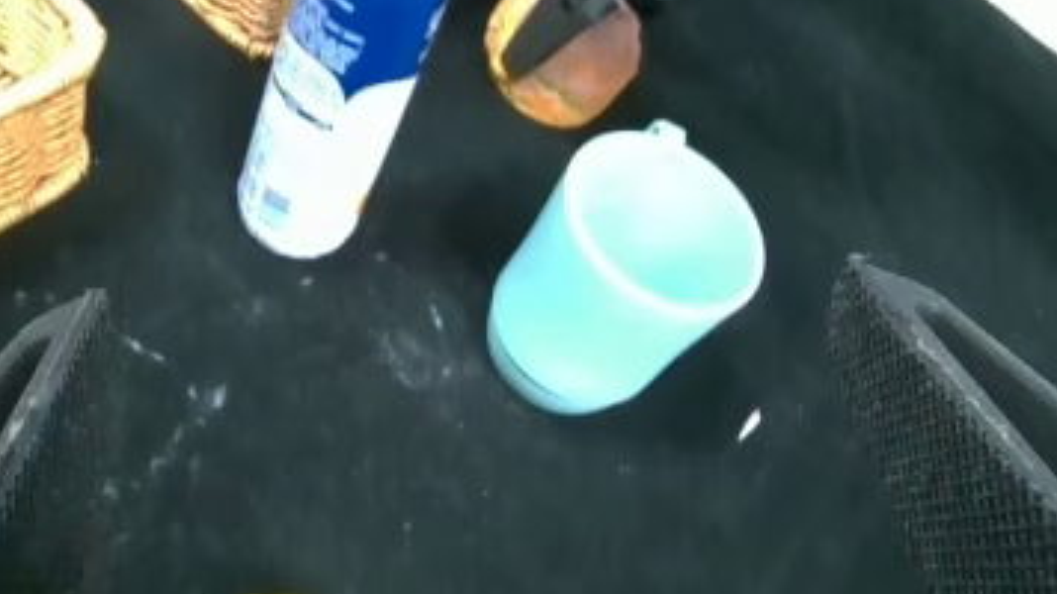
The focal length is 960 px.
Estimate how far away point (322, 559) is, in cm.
33.4
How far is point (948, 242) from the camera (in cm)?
53.7
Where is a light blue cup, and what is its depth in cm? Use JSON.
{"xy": [624, 325], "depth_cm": 33.7}
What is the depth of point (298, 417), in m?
0.360
